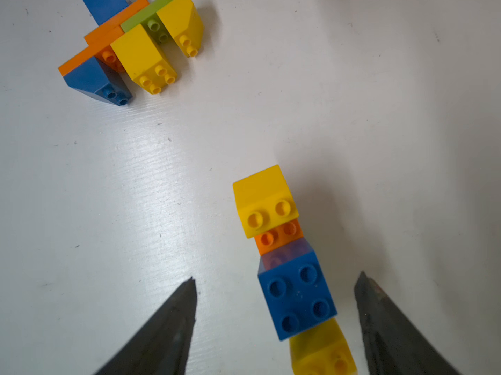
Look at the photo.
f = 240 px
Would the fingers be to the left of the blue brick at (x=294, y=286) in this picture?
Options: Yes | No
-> Yes
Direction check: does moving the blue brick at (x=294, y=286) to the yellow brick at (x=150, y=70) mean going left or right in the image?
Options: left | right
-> left
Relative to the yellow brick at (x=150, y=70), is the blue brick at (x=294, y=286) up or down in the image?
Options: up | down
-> down
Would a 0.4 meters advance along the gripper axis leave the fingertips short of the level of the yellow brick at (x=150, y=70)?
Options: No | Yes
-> No
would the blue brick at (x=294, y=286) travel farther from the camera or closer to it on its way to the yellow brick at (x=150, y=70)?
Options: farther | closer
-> farther
